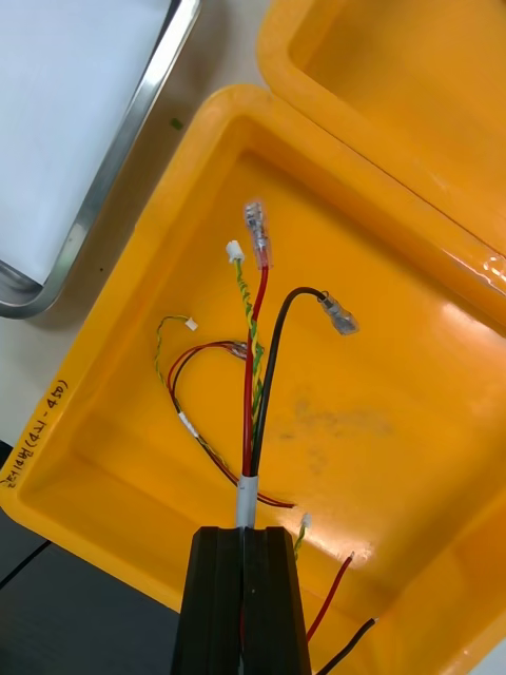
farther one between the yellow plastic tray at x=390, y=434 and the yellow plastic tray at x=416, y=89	The yellow plastic tray at x=390, y=434.
